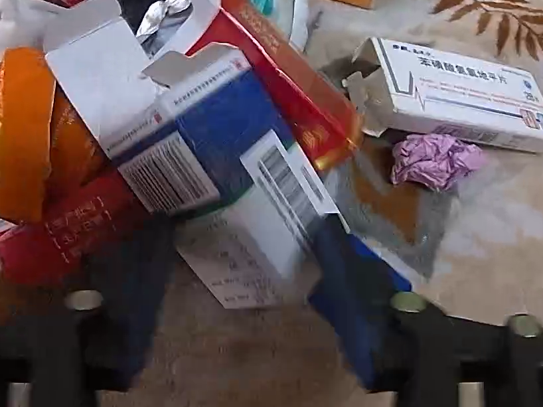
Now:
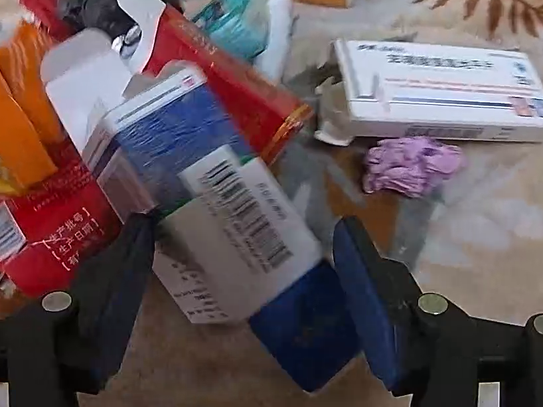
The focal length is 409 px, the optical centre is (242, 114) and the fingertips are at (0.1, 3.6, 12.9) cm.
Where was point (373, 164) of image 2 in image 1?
[403, 157]
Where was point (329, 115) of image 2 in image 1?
[368, 105]
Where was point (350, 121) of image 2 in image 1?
[390, 112]
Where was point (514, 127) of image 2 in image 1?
[524, 136]
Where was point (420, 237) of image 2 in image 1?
[441, 228]
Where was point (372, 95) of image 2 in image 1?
[409, 92]
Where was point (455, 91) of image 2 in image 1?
[476, 98]
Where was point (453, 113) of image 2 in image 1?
[476, 117]
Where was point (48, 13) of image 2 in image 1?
out of view
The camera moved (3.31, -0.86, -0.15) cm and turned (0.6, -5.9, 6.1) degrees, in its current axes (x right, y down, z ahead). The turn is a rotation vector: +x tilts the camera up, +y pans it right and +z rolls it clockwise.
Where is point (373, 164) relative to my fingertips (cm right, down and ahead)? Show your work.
In image 1: (403, 157)
Lens distortion: small
Without the rotation = (403, 157) rotated by (-0.6, 5.9, -6.1) degrees = (458, 143)
Disparity in x = 458 − 373 = 85 px
Pixels from centre = 458 − 242 = 216 px
Depth = (focal length × move right − pixels from centre × move ahead) / disparity = (409 × 3.31 − 216 × (-0.15)) / 85 = (1353.79 − (-32.4)) / 85 = 1386.19 / 85 = 16.3 cm
Right of the camera ≈ 5.4 cm
Down from the camera ≈ 2.1 cm
Offset = (right, down, depth) − fingertips = (5.4, 2.1, 16.3) − (0.1, 3.6, 12.9) = (5.3, -1.5, 3.4) cm
Would closing now pinch that exact spot? no
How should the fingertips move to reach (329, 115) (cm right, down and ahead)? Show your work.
In image 1: (368, 105)
Lens distortion: small
Without the rotation = (368, 105) rotated by (-0.6, 5.9, -6.1) degrees = (414, 93)
Disparity in x = 414 − 329 = 85 px
Pixels from centre = 414 − 242 = 172 px
Depth = (focal length × move right − pixels from centre × move ahead) / disparity = (409 × 3.31 − 172 × (-0.15)) / 85 = (1353.79 − (-25.8)) / 85 = 1379.59 / 85 = 16.2 cm
Right of the camera = (x − centre x) × depth / focal length = (329 − 242) × 16.2 / 409 = 3.4 cm
Down from the camera = (y − centre y) × depth / focal length = (115 − 114) × 16.2 / 409 = 0.0 cm
Offset = (right, down, depth) − fingertips = (3.4, 0.0, 16.2) − (0.1, 3.6, 12.9) = (3.3, -3.6, 3.3) cm
Would closing now pinch that exact spot? no
